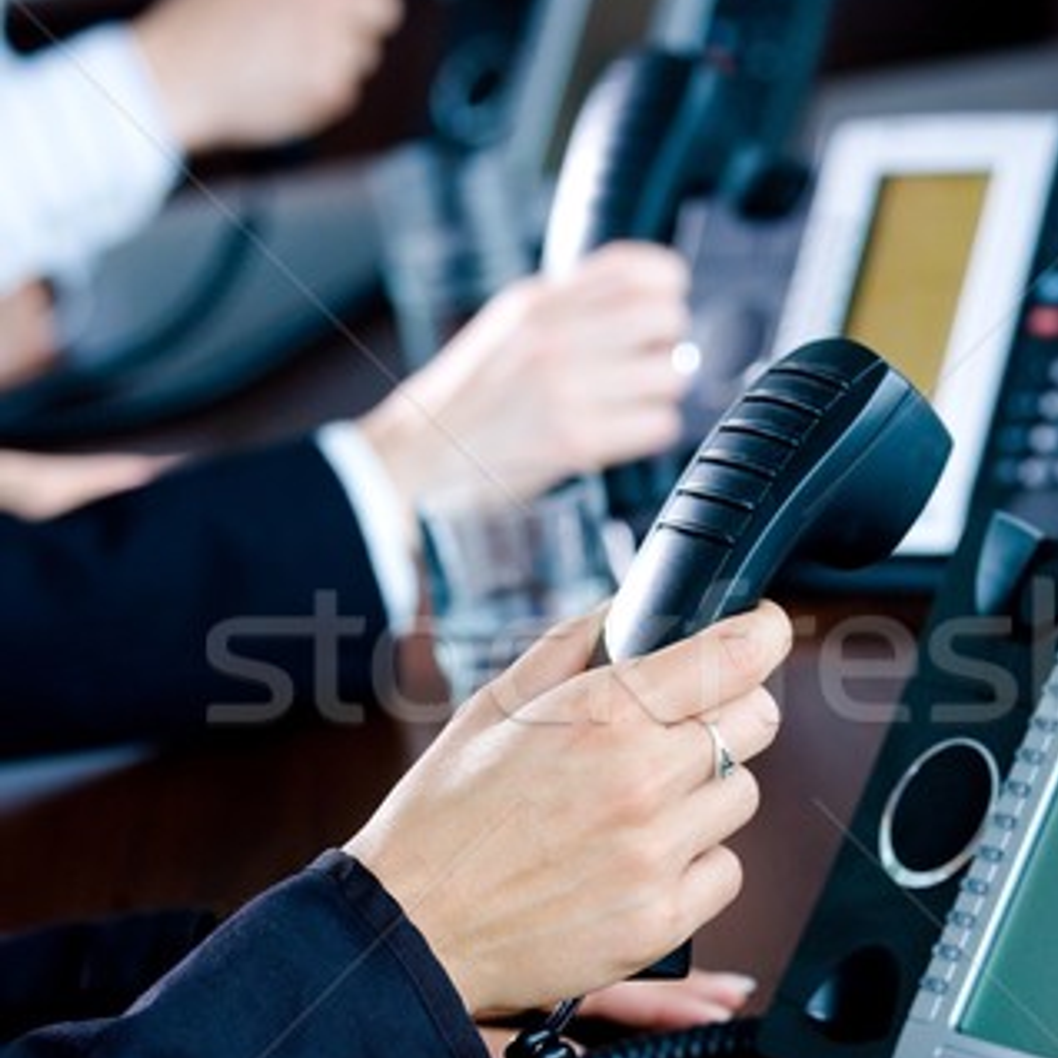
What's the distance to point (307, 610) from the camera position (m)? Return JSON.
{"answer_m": 1.68}
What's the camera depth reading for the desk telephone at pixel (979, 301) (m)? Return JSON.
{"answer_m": 1.62}
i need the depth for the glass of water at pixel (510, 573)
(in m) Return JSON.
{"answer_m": 1.60}
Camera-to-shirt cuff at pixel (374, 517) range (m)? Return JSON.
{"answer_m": 1.69}
